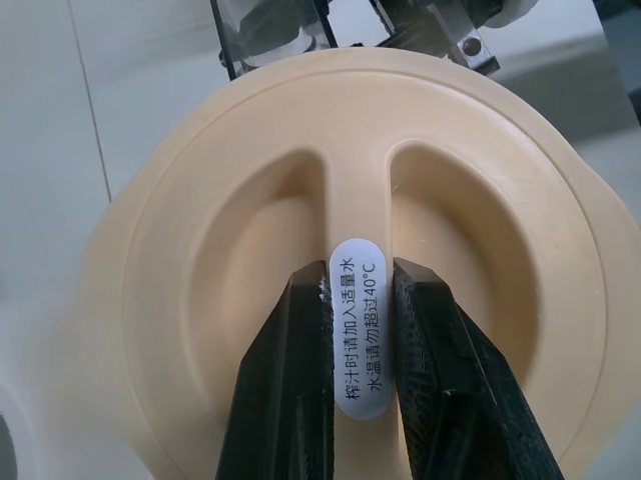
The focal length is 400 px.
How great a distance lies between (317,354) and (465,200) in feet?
0.218

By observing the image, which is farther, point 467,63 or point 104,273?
point 467,63

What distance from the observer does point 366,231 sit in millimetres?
95

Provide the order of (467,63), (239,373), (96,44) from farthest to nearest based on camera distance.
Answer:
(96,44)
(467,63)
(239,373)

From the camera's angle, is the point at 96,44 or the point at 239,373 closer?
the point at 239,373

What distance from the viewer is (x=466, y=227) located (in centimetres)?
11.3

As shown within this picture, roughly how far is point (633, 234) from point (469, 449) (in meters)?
0.073

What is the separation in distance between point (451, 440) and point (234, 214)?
7.4 centimetres

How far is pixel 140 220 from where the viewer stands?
100 mm

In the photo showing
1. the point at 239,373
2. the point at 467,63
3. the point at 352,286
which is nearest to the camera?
the point at 239,373

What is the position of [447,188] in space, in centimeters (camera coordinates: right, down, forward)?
(3.5, -1.5, 11.0)

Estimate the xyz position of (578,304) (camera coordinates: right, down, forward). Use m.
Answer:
(0.063, 0.015, 0.095)

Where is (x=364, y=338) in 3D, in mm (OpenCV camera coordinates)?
(10, 22, 88)

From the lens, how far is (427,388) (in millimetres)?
66

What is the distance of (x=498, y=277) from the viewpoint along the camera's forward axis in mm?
108

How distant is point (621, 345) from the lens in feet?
0.303

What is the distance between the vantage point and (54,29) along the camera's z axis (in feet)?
1.030

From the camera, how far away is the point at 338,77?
106 mm

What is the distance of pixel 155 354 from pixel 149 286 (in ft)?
0.055

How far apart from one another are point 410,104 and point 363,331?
61mm

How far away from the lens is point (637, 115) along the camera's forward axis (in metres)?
0.264

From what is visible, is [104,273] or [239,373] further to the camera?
[104,273]

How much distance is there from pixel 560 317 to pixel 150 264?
0.101 metres
